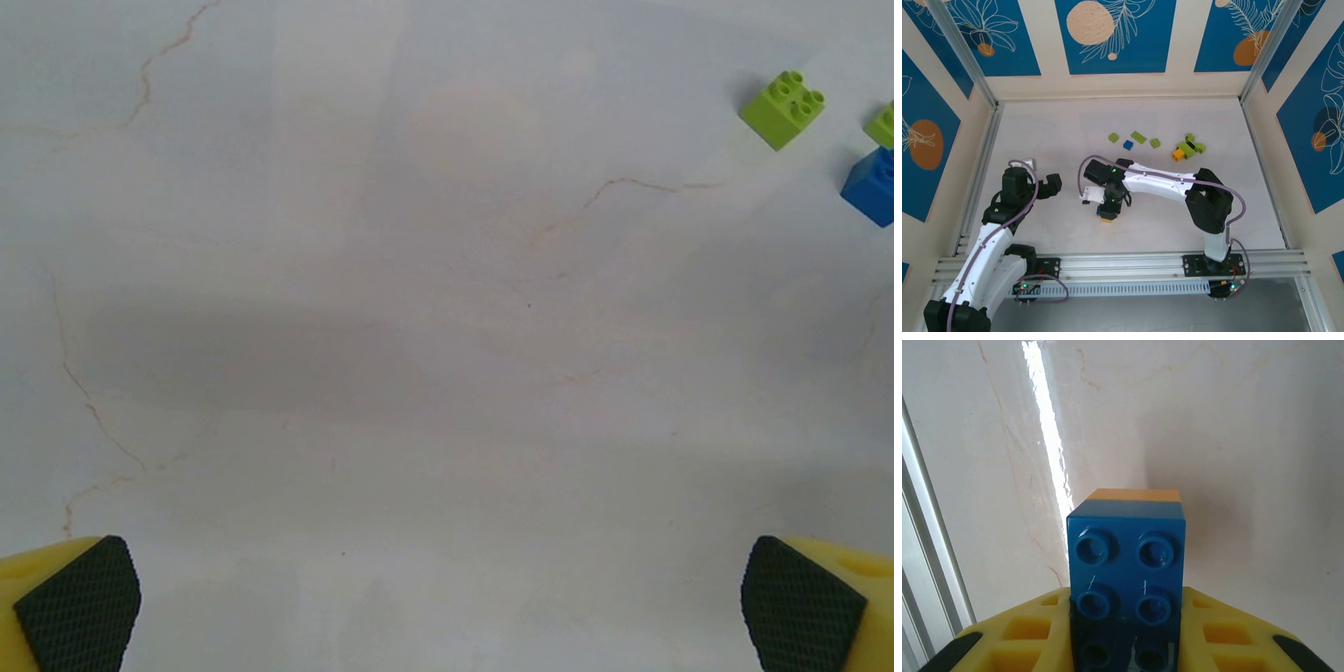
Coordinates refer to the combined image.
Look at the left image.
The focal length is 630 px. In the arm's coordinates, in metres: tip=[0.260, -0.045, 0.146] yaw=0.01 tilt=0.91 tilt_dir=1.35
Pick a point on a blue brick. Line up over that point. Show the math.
Blue brick: pixel (885, 188)
Spot straight below the gripper: (331, 596)
Error right in the image ~ 0.288 m
Error up in the image ~ 0.204 m
Image right, in the arm's axes = (cos(yaw), sin(yaw)) = (cos(0.01), sin(0.01)) = (1.000, 0.010)
Image up, in the arm's axes = (-sin(yaw), cos(yaw)) = (-0.010, 1.000)
Move = error right * image right + error up * image up = 0.288 * (1.000, 0.010) + 0.204 * (-0.010, 1.000) = (0.286, 0.207) m
Goal = tip + move = (0.260, -0.045) + (0.286, 0.207) = (0.546, 0.162) m
Length of the move = sqrt(0.286**2 + 0.207**2) = 0.353 m
Lined up already (within 0.02 m)? 0.353 >= 0.02, so no
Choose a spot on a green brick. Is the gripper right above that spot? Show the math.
Green brick: pixel (781, 108)
Spot straight below the gripper: (331, 596)
Error right in the image ~ 0.230 m
Error up in the image ~ 0.247 m
Image right, in the arm's axes = (cos(yaw), sin(yaw)) = (cos(0.01), sin(0.01)) = (1.000, 0.010)
Image up, in the arm's axes = (-sin(yaw), cos(yaw)) = (-0.010, 1.000)
Move = error right * image right + error up * image up = 0.230 * (1.000, 0.010) + 0.247 * (-0.010, 1.000) = (0.228, 0.249) m
Goal = tip + move = (0.260, -0.045) + (0.228, 0.249) = (0.488, 0.204) m
Length of the move = sqrt(0.228**2 + 0.249**2) = 0.338 m
Lined up (within 0.02 m)? 0.338 >= 0.02, so no
